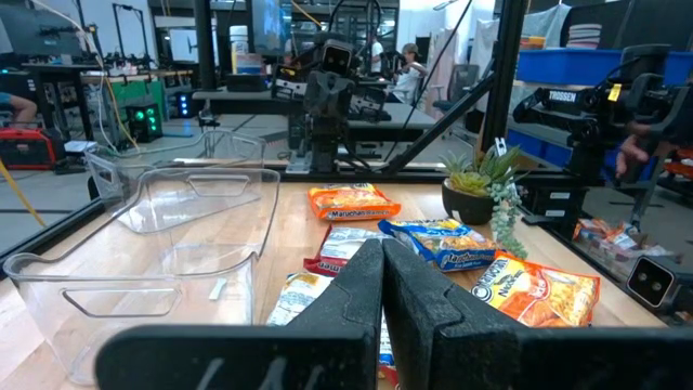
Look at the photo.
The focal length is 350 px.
Question: I need the distance between the fingertips and the packet near [547, 297].
Answer: Approximately 300 mm.

